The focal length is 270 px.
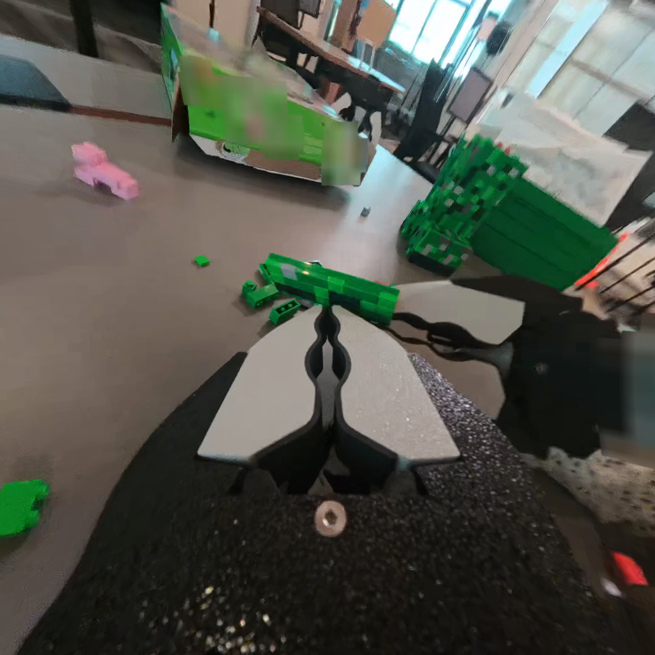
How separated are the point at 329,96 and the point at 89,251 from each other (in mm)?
3835

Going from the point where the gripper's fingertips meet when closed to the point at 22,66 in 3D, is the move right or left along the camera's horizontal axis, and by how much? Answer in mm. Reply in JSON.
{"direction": "left", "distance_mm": 323}

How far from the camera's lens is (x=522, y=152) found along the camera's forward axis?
18.31 inches

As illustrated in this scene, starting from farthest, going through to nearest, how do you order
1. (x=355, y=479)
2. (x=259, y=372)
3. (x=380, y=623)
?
(x=355, y=479) > (x=259, y=372) > (x=380, y=623)

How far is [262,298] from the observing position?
0.681 feet

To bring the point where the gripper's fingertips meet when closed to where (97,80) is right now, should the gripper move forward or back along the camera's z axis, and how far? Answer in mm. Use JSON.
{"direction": "forward", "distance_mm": 196}

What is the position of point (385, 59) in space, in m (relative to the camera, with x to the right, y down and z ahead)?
(0.915, -4.236, 4.349)

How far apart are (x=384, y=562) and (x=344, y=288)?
0.327 feet

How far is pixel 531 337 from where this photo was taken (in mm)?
147

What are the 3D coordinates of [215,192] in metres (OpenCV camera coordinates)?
(-0.117, -0.141, 0.287)

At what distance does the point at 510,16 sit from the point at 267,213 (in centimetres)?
735.8

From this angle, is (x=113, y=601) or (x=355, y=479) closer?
(x=113, y=601)

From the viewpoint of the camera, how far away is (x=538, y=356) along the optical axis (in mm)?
144

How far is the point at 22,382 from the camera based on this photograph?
0.12 meters

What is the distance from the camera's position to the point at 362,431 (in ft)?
0.23

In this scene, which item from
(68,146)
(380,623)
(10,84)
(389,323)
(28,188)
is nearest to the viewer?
(380,623)

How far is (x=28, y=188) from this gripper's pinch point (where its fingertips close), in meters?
0.23

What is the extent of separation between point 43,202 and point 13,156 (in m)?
0.06

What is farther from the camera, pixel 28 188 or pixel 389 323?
pixel 28 188

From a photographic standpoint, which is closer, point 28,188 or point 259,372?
point 259,372

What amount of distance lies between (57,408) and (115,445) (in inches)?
1.22

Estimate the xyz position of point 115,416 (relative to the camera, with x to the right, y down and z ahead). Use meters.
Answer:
(-0.101, 0.042, 0.130)

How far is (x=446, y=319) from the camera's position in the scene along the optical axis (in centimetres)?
14.4

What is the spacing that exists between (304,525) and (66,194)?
11.01 inches

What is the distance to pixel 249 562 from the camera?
4.4 cm

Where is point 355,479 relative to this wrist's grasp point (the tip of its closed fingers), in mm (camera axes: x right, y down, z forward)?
(16, 97, 15)

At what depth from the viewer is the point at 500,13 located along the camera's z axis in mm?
4458
